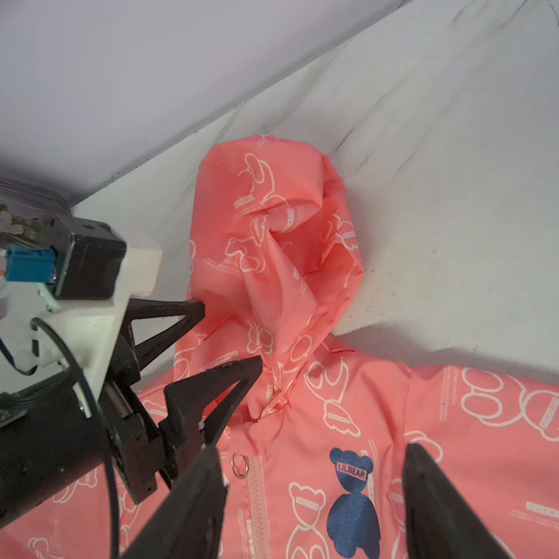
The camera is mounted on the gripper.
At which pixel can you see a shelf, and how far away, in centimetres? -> I can't find the shelf in this picture.
At which pixel can you see the dark blue bear logo, and how far away, in centimetres? -> (352, 502), 27.1 cm
